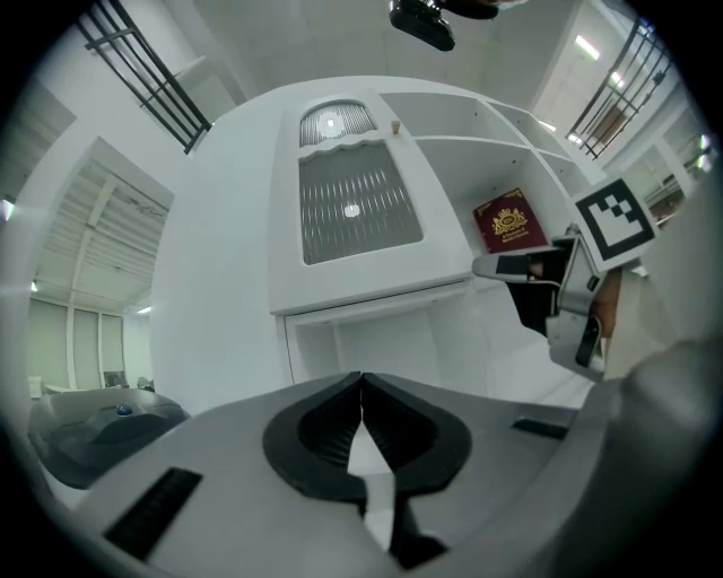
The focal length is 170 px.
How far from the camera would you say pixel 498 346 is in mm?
416

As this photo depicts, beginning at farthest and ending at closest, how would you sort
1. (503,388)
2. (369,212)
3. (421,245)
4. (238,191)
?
(238,191), (503,388), (369,212), (421,245)

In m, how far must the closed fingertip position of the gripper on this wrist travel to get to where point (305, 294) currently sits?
0.149

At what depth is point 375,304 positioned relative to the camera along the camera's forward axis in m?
0.231

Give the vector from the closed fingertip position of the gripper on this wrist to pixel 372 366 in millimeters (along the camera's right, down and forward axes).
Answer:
(24, 156, 320)

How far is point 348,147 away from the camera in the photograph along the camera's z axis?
290 mm

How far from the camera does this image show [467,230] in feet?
1.614

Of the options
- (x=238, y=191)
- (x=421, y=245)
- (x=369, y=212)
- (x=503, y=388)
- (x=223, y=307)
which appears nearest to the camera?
(x=421, y=245)

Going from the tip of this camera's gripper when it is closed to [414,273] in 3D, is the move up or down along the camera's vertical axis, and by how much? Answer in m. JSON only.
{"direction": "up", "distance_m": 0.072}

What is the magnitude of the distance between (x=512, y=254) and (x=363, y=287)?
17.3 cm

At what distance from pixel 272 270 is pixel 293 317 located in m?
0.077

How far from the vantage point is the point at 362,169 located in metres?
0.274

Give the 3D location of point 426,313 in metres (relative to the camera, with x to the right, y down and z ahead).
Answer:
(0.180, 0.069, 0.443)

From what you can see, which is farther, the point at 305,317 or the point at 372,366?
the point at 372,366

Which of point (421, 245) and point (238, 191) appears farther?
point (238, 191)

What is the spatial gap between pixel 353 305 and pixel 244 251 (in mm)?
561

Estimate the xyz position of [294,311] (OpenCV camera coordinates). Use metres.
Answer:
(-0.093, 0.033, 0.231)

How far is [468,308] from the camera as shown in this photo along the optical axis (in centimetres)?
23.0

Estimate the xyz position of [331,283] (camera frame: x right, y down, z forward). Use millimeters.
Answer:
(-38, -5, 225)

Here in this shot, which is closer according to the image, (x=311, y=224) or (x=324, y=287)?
(x=324, y=287)

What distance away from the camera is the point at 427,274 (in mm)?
214

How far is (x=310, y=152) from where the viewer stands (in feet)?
0.958

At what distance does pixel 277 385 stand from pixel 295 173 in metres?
0.566

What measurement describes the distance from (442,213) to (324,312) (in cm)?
22.8

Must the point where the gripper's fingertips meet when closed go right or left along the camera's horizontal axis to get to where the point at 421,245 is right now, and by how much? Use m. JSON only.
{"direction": "right", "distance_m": 0.077}

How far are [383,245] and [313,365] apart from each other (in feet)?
0.731

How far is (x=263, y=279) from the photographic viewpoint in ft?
1.737
